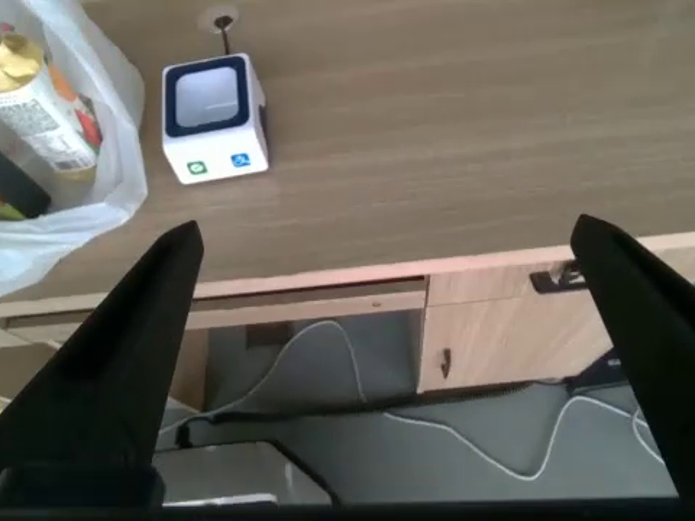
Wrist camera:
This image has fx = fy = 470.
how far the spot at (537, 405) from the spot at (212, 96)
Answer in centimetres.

The distance is about 93.6 centimetres.

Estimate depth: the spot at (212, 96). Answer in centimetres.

The depth is 47.1 centimetres.

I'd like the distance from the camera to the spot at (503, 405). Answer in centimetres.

That's 104.9 centimetres.

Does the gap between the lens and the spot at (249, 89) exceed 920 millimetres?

No

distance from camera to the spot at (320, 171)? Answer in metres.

Approximately 0.488 metres.

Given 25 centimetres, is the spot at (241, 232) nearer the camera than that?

No

